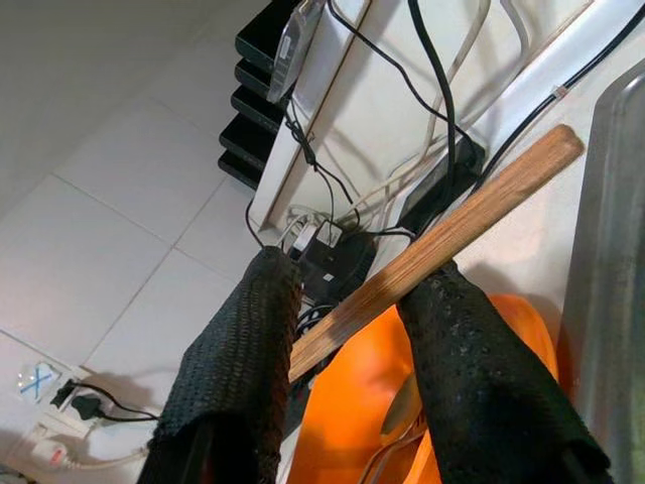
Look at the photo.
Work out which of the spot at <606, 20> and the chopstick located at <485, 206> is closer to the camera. The chopstick located at <485, 206>
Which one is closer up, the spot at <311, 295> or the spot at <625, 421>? The spot at <625, 421>
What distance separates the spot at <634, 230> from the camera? 211 millimetres
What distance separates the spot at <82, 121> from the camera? 874 millimetres
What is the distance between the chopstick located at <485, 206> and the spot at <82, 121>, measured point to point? 994 millimetres
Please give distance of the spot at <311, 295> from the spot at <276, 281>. 636 millimetres
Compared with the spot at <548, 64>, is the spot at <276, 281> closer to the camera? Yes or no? Yes
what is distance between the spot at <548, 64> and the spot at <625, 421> 319 millimetres
